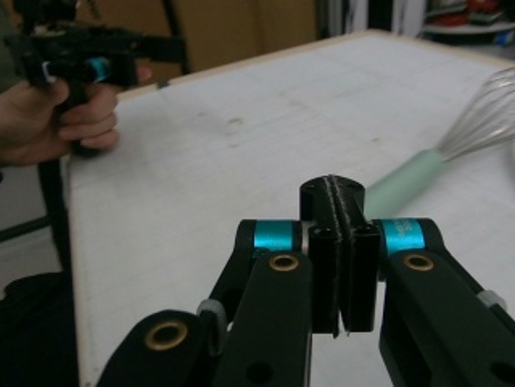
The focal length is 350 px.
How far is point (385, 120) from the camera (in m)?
0.36
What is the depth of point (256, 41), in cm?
195.6
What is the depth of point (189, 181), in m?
0.30
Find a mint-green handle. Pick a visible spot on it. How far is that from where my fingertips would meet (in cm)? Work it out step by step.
Where the fingertips would meet: at (320, 213), depth ≈ 11.2 cm
Mint-green handle: at (407, 181), depth ≈ 24.3 cm
Ahead = object depth - fingertip depth = 24.3 - 11.2 = 13.1 cm
Right of the fingertips ≈ 7.1 cm
Down from the fingertips ≈ -1.4 cm
Total distance = sqrt(ahead^2 + right^2 + down^2) = sqrt(13.1^2 + 7.1^2 + (-1.4)^2) = 15.0 cm
